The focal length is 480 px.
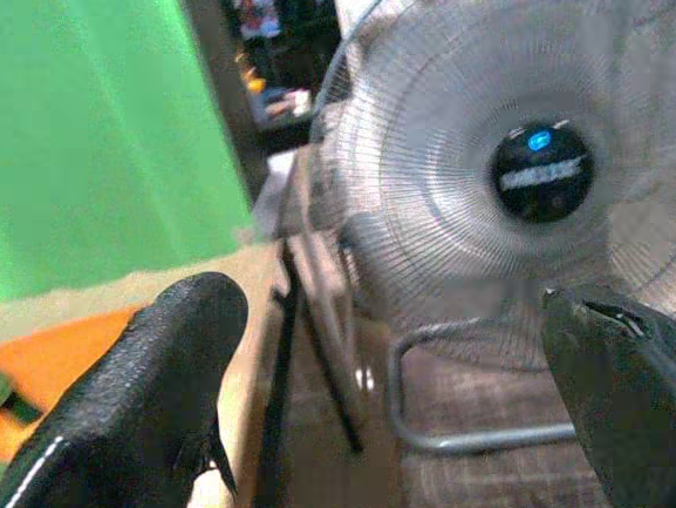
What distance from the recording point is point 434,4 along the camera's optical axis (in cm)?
37.8

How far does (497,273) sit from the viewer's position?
44.8 centimetres

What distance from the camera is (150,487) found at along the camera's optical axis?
0.211ft

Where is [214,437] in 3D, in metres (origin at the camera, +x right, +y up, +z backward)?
(-0.023, -0.034, -0.088)

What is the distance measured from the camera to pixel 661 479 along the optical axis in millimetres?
64

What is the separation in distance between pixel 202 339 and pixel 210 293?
0.035 feet

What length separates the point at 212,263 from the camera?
421 millimetres

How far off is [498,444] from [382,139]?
1.067 ft

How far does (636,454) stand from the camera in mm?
68

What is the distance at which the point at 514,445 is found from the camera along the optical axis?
0.471 metres

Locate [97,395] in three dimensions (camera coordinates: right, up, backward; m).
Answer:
(-0.031, -0.018, -0.061)

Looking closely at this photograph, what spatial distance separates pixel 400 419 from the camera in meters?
0.538

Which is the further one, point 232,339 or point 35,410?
point 35,410

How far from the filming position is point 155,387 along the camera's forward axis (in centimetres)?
6.5

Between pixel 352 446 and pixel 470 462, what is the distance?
493mm

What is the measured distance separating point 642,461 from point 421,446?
1.583ft

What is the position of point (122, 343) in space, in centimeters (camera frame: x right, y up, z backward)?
(-3.2, -1.3, -7.1)

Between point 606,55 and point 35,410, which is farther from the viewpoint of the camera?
point 606,55

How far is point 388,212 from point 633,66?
223 mm

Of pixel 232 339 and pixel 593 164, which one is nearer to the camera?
pixel 232 339

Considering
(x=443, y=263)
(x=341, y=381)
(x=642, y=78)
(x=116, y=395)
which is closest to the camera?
(x=116, y=395)

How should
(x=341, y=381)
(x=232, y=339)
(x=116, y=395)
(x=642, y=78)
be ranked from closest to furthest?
1. (x=116, y=395)
2. (x=232, y=339)
3. (x=642, y=78)
4. (x=341, y=381)

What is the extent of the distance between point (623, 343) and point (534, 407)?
47.1 centimetres
